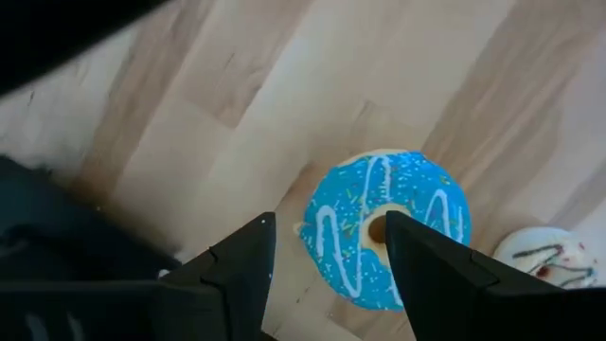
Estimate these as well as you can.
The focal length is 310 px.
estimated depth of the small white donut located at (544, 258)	15.8 cm
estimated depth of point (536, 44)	14.9 cm
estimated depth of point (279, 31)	15.7 cm
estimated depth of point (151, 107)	17.1 cm
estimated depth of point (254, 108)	16.7 cm
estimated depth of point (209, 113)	16.9 cm
